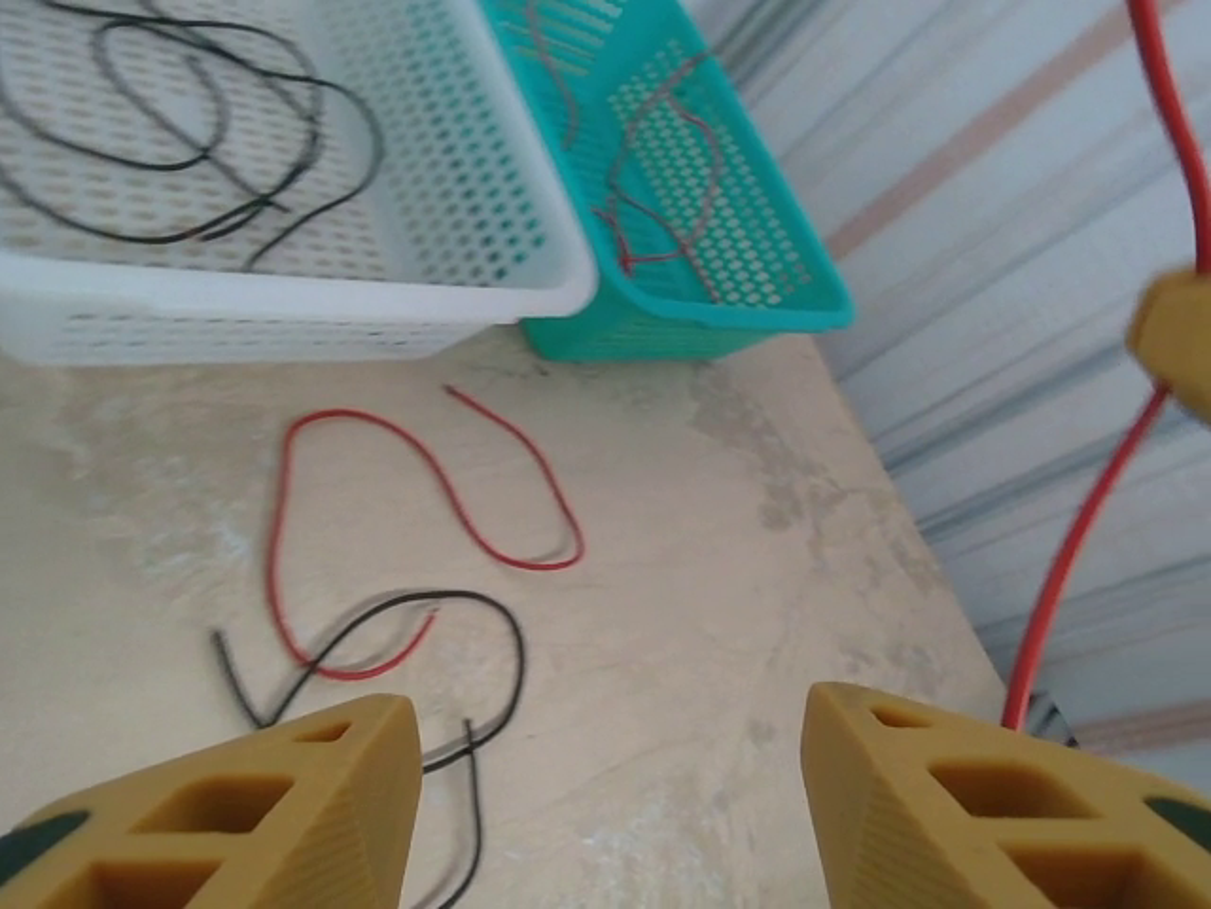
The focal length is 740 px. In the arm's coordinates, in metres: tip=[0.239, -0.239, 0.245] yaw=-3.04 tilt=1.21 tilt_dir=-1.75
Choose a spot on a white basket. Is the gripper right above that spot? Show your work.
White basket: at (460, 245)
Where the gripper would land: (178, 895)
Offset right in the image ≈ 0.029 m
Offset up in the image ≈ 0.302 m
Image right, in the arm's axes = (cos(yaw), sin(yaw)) = (cos(-3.04), sin(-3.04)) = (-0.995, -0.101)
Image up, in the arm's axes = (-sin(yaw), cos(yaw)) = (0.101, -0.995)
Move = offset right * image right + offset up * image up = 0.029 * (-0.995, -0.101) + 0.302 * (0.101, -0.995) = (0.002, -0.303) m
Target = tip + move = (0.239, -0.239) + (0.002, -0.303) = (0.241, -0.542) m
Distance to move = sqrt(0.002^2 + (-0.303)^2) = 0.303 m
Lined up (within 0.02 m)? 0.303 >= 0.02, so no
